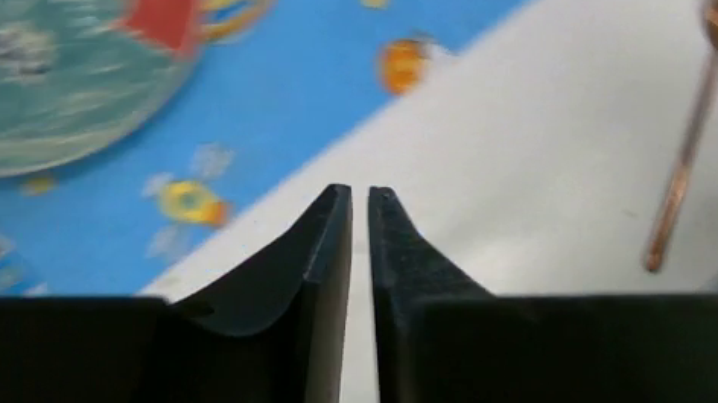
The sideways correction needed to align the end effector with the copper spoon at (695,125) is 217mm to the right.
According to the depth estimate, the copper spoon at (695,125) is 394mm from the camera.
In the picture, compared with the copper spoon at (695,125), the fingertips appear lower.
